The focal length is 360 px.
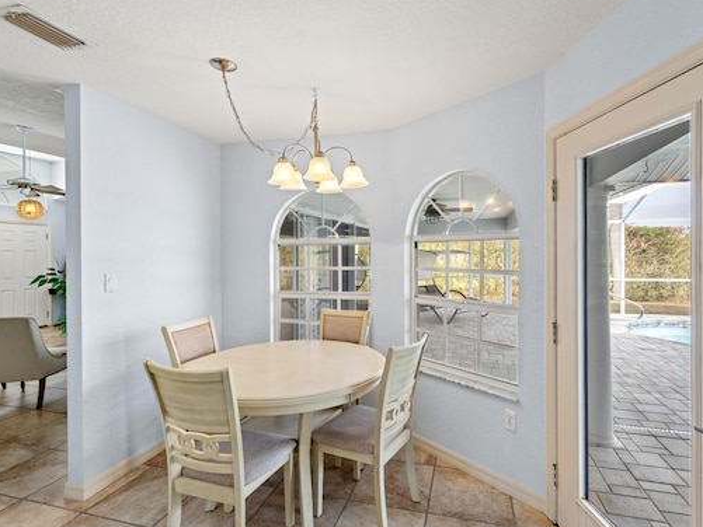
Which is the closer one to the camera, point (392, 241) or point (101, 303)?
point (101, 303)

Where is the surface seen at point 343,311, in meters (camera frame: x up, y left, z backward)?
(-0.39, 0.06, -2.99)

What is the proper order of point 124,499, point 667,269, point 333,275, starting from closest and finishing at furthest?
point 667,269, point 124,499, point 333,275

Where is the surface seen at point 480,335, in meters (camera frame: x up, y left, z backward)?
(-0.50, -0.90, -2.48)

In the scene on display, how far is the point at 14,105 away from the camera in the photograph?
2781 millimetres

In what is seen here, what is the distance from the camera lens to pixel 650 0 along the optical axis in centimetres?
128

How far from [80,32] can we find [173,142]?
4.15 ft

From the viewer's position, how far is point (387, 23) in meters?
1.59

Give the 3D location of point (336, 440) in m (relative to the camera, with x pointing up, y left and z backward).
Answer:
(-0.96, 0.07, -2.00)

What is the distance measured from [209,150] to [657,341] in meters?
3.51

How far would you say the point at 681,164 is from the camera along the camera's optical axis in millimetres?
1195

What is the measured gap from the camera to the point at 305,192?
3377 millimetres

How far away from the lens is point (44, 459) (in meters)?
2.81

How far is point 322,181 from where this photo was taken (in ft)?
6.57

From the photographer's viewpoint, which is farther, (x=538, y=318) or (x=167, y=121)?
(x=167, y=121)

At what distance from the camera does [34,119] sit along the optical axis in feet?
10.1

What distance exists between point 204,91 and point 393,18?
4.62ft

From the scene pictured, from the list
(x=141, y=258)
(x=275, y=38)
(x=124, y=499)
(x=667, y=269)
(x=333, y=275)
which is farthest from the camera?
(x=333, y=275)

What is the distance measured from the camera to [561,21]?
1.55 metres

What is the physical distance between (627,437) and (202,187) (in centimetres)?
344

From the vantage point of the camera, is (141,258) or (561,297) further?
(141,258)

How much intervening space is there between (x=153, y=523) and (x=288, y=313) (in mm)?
1826

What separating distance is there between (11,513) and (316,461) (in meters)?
1.73
